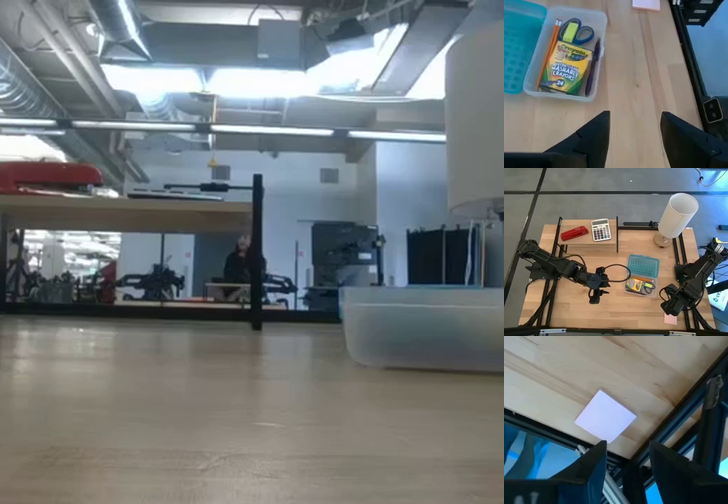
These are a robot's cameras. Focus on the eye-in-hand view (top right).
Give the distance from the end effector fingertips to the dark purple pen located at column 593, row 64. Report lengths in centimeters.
The dark purple pen located at column 593, row 64 is 27.7 cm away.
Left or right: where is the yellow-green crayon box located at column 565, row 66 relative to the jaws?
Left!
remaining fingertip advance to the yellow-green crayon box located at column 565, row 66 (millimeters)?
I'd say 234 mm.
